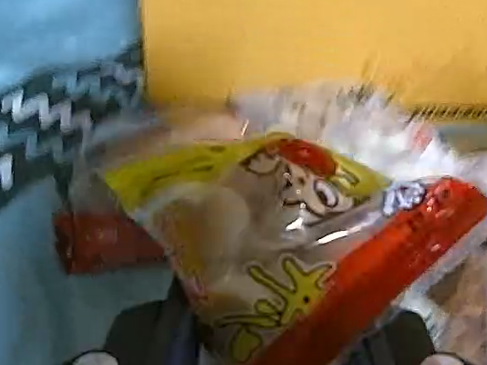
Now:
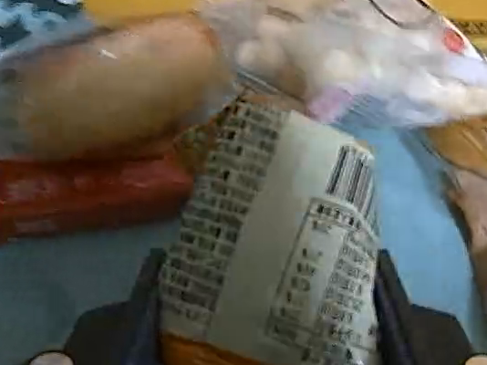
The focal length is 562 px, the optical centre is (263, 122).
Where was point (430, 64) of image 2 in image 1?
[404, 157]
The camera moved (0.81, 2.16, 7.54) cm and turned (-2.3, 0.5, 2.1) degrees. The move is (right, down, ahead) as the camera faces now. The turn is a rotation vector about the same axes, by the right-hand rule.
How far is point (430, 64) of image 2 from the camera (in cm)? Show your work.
Match in image 1: (404, 157)
Lens distortion: too large to triangulate
Depth by eye ≈ 16.3 cm
